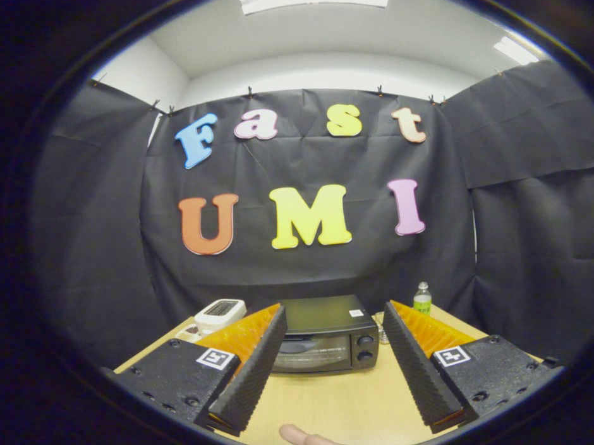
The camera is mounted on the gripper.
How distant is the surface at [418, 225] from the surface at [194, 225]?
41.2 inches

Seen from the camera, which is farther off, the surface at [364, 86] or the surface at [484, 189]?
The surface at [364, 86]

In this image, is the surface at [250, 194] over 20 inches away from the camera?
Yes

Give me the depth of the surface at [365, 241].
32.8 inches

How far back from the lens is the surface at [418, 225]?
31.5 inches

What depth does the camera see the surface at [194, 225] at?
35.2 inches

